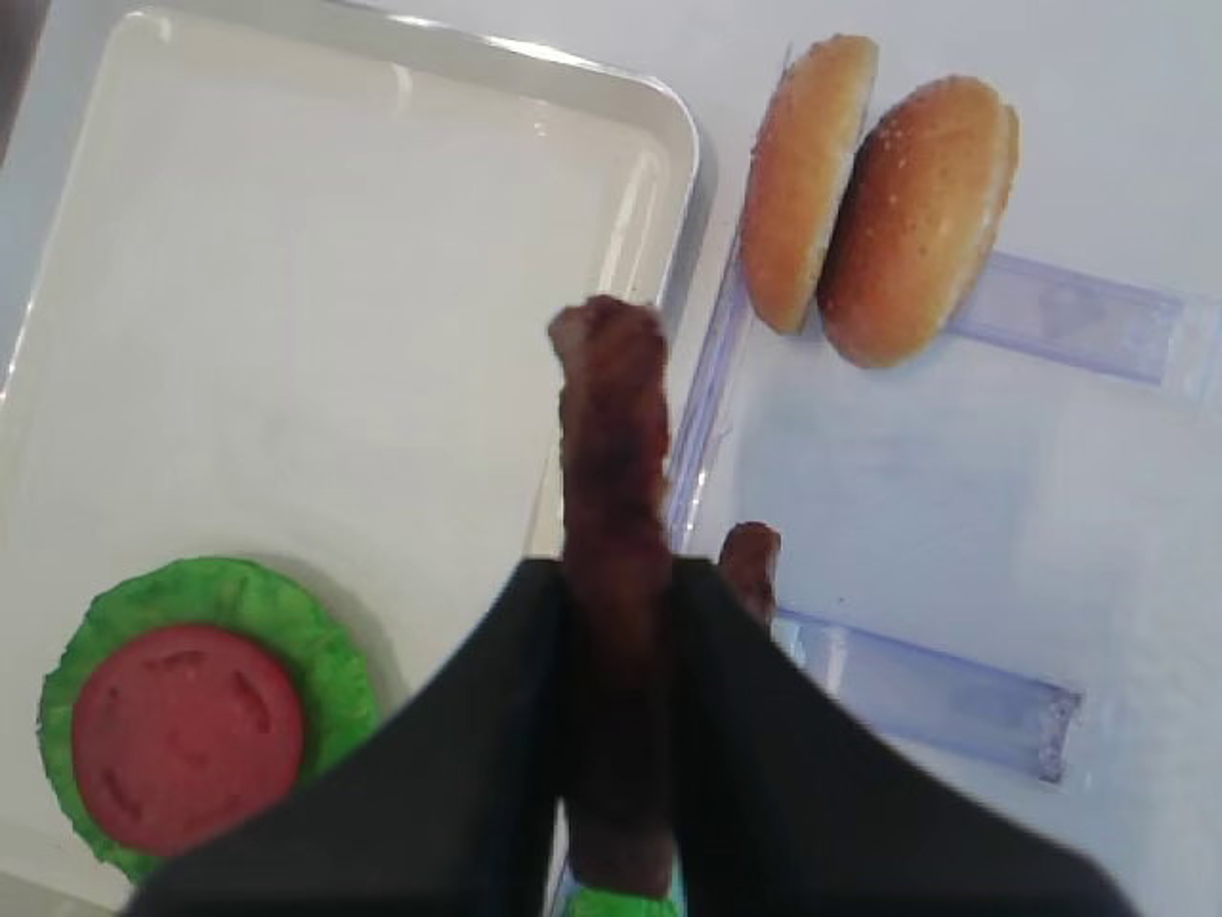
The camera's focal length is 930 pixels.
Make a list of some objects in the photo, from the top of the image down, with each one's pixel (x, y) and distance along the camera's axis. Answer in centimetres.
bread bun: [810, 132], 25.5 cm
bread bun: [923, 207], 25.7 cm
white tray: [306, 264], 36.4 cm
green lettuce leaf: [331, 679], 33.4 cm
clear plastic holder: [1020, 725], 33.9 cm
red tomato slice: [182, 734], 32.9 cm

